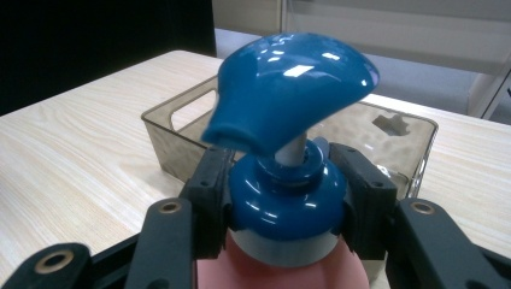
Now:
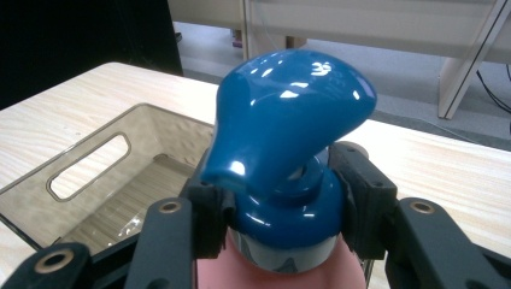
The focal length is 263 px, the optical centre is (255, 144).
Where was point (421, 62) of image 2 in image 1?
[450, 79]
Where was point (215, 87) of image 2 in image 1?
hidden
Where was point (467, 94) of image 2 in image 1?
[496, 111]
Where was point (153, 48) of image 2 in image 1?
[195, 49]
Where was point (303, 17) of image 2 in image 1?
[337, 29]
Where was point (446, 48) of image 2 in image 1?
[477, 64]
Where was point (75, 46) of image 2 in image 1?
[130, 42]
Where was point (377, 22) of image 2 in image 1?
[409, 36]
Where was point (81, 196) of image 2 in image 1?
[184, 132]
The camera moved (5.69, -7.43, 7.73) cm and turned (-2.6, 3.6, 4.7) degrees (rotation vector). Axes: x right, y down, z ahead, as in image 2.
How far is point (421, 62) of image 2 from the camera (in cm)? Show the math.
Same point in image 1: (450, 79)
Lens distortion: small
With the camera's turn undone = (450, 79) rotated by (2.6, -3.6, -4.7) degrees = (422, 55)
Disparity in y = 55 - 62 = -7 px, too small to triangulate
Estimated depth ≈ 181.9 cm
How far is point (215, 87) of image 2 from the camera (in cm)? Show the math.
Same point in image 1: hidden, so can't triangulate
Estimated depth ≈ 46.8 cm
